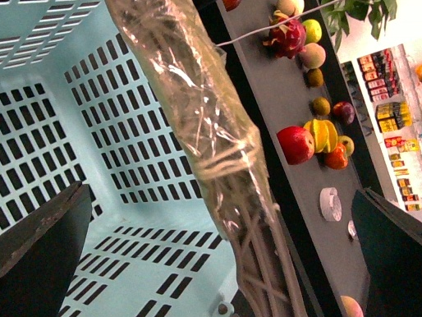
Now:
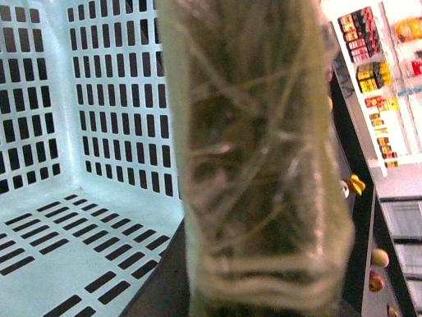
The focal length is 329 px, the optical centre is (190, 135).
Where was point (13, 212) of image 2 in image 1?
hidden
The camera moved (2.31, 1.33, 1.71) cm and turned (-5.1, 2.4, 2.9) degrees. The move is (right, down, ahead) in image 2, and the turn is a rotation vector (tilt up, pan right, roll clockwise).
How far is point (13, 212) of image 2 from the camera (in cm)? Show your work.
Same point in image 1: hidden, so can't triangulate
Estimated depth ≈ 30.9 cm
